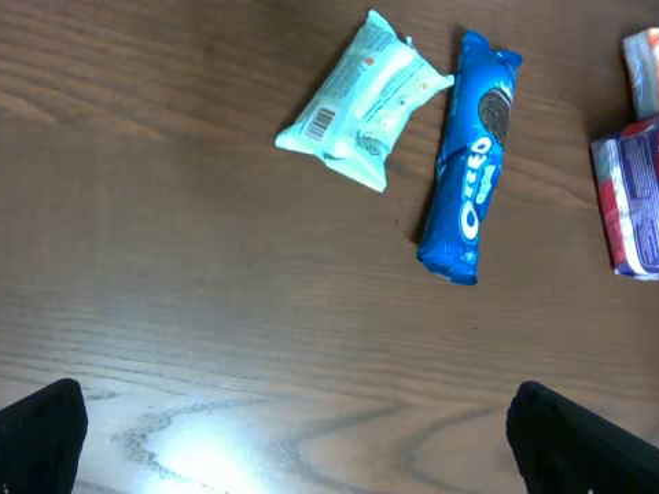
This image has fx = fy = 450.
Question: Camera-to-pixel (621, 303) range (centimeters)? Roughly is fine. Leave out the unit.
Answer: 42

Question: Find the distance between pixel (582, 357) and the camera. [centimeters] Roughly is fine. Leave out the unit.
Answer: 41

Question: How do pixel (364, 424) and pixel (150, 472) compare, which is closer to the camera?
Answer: pixel (150, 472)

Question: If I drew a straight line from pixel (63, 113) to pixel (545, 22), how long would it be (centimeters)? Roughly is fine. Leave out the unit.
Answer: 40

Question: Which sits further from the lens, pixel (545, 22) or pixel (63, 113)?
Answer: pixel (545, 22)

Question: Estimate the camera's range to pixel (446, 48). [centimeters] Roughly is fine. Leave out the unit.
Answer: 37

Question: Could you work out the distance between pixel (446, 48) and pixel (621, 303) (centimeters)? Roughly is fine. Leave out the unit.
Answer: 28

